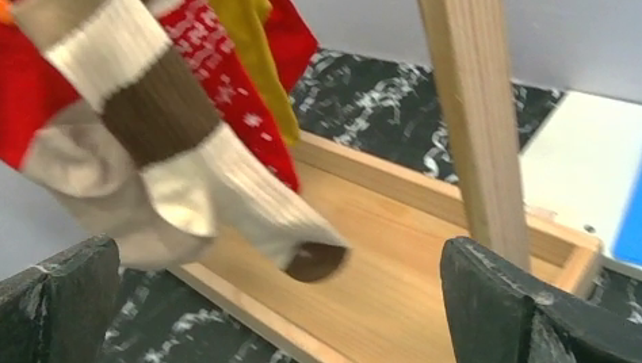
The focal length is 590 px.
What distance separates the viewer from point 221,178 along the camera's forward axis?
0.410 metres

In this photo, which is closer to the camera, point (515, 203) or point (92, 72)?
point (92, 72)

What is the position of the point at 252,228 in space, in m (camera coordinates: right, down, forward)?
(-0.052, 0.036, 0.447)

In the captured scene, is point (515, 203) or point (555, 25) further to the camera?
point (555, 25)

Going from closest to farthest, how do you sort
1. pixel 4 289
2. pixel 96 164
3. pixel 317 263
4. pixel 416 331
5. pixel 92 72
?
1. pixel 4 289
2. pixel 92 72
3. pixel 96 164
4. pixel 317 263
5. pixel 416 331

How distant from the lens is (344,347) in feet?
1.942

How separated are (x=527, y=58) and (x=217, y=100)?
20.11 inches

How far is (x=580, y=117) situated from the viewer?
0.713 m

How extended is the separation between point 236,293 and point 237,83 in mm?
279

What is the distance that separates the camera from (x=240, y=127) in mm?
414

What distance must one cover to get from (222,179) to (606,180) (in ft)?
1.444

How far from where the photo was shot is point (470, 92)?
0.299m

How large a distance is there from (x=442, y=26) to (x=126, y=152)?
220mm

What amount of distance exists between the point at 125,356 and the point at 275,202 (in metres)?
0.357

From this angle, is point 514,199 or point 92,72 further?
point 514,199

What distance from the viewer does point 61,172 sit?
1.198 feet

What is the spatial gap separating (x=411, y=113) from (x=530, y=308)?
0.736 meters

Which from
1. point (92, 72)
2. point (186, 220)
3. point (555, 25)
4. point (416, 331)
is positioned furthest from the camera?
point (555, 25)

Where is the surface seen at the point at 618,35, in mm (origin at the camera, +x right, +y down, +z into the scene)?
(337, -165, 670)

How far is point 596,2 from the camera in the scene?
2.160 feet

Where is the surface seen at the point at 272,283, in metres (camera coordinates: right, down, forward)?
(-0.055, 0.117, 0.673)

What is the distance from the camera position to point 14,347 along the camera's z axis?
93 millimetres

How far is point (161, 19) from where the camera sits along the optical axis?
0.366m
